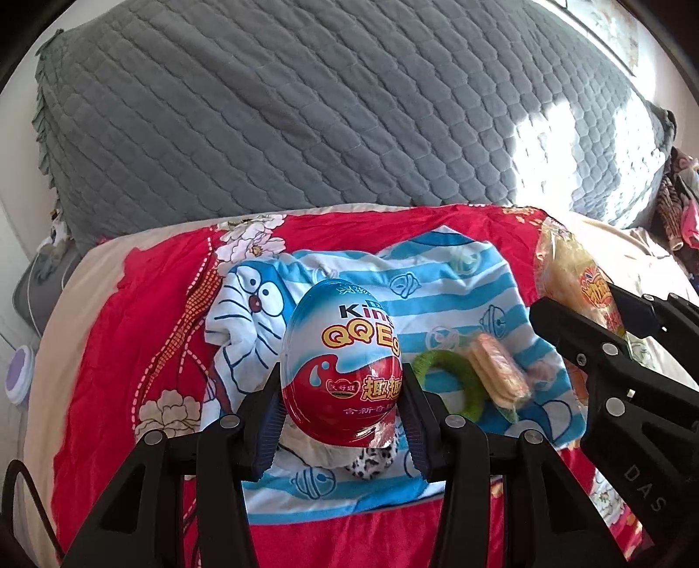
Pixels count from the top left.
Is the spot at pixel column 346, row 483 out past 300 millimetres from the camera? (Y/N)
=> N
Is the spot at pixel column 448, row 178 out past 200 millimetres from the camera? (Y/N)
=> Y
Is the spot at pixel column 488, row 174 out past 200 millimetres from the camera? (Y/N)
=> Y
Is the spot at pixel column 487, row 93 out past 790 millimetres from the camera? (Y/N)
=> N
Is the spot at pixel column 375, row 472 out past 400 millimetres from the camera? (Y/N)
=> N
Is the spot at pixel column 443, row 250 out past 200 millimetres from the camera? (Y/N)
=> Y
